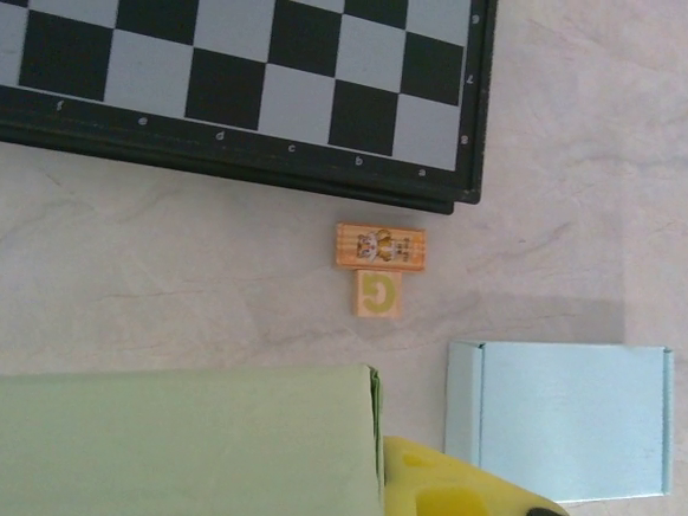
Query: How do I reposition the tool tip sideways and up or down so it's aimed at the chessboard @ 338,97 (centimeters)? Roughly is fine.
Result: left 1, up 5
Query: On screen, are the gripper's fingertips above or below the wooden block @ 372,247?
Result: Below
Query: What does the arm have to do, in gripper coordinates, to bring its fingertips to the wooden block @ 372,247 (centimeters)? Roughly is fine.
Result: right 1, down 4, forward 21
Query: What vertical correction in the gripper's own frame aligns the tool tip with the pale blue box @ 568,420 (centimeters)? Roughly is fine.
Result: down 14
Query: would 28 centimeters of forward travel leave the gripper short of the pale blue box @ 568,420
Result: No
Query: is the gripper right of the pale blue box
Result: No
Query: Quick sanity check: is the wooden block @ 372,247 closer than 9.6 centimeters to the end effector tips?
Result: No
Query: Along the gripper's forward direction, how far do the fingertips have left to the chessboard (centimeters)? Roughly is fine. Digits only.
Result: 22
